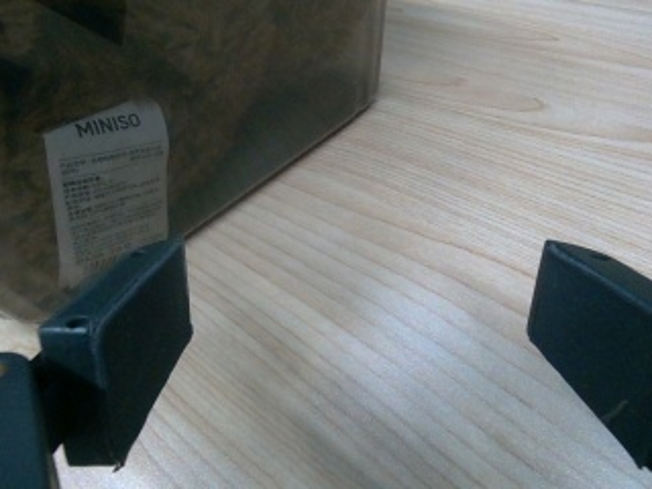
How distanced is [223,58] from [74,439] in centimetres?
12.0

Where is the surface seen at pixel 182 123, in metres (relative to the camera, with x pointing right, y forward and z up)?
(-0.048, 0.146, 0.040)

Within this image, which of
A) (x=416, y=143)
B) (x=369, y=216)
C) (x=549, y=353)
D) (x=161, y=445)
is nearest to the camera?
(x=549, y=353)

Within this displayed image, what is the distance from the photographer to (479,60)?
0.794 feet

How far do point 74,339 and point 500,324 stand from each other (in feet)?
0.400

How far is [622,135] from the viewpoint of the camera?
7.54 inches

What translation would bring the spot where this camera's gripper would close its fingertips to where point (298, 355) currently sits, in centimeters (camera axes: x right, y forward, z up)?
(-1.5, 3.0, -2.9)

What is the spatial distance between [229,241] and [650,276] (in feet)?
0.488

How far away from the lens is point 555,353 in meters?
0.091

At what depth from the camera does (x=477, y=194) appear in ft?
0.585

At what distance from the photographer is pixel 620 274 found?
3.11 inches

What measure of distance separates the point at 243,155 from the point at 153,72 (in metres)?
0.051

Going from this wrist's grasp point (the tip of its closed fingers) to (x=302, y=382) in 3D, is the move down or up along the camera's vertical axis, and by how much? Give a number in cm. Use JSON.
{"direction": "down", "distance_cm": 3.6}

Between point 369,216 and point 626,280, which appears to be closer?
point 626,280

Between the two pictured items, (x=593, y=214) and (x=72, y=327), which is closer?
(x=72, y=327)

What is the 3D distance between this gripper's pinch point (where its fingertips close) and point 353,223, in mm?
65

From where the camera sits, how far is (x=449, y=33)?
264 mm

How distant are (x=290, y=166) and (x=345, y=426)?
0.118 m

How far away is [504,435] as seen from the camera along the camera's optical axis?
12.1 cm

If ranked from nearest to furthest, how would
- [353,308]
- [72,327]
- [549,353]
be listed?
[72,327] < [549,353] < [353,308]

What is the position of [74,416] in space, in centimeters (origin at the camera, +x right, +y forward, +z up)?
(-3.8, 6.5, -2.6)

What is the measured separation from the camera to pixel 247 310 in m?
0.155

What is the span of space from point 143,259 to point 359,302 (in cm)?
8.6

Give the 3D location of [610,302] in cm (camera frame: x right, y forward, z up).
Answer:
(4.8, 7.6, -1.0)

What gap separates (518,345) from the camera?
0.449 feet

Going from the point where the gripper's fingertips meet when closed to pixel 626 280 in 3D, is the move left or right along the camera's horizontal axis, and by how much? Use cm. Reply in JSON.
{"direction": "right", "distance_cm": 4.5}

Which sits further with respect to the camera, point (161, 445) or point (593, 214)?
point (593, 214)
